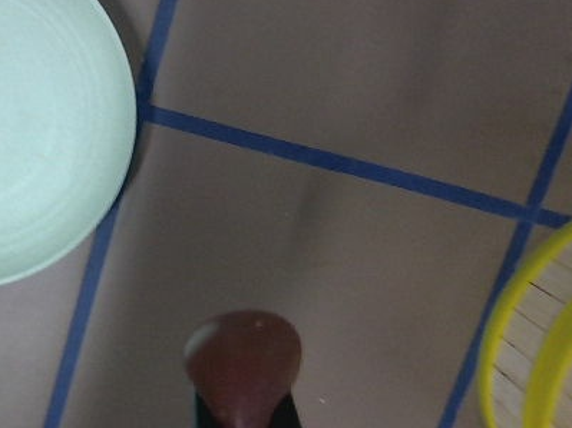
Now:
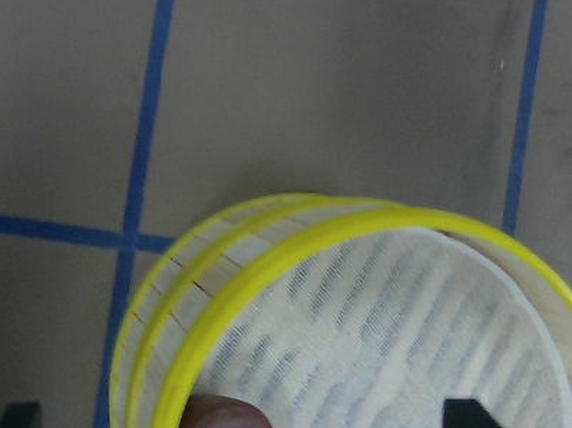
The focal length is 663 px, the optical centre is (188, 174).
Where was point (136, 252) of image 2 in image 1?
[534, 225]
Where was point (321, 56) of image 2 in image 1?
out of view
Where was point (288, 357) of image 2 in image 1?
out of view
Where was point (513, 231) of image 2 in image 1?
out of view
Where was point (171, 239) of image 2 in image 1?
[571, 217]
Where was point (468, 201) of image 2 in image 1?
out of view
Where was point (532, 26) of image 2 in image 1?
out of view
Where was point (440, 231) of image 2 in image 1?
out of view
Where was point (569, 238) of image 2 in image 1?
out of view
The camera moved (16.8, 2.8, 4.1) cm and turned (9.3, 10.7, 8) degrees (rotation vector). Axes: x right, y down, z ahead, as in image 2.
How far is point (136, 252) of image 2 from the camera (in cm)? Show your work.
Match in image 1: (534, 225)
Lens distortion: small
With the camera's turn undone = (534, 225) rotated by (-9.3, -10.7, -8) degrees = (405, 289)
Parallax in x = 405 − 136 = 269 px
Pixels from centre = 405 − 188 = 217 px
Depth = (focal length × move right − pixels from centre × move ahead) / parallax = (663 × 16.8 − 217 × 4.1) / 269 = (11138.4 − 889.7) / 269 = 10248.7 / 269 = 38.1 cm
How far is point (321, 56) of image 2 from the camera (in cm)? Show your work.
Match in image 1: out of view, so can't triangulate
Depth ≈ 40.5 cm
